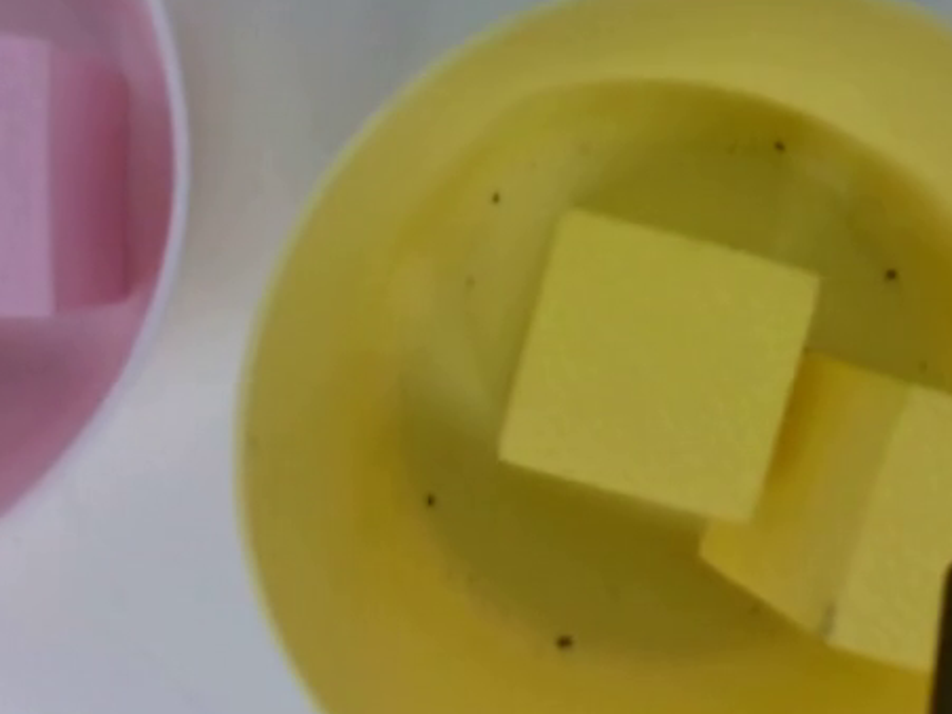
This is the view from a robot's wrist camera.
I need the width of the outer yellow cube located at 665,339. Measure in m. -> 0.040
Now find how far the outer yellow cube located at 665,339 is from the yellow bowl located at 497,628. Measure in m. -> 0.063
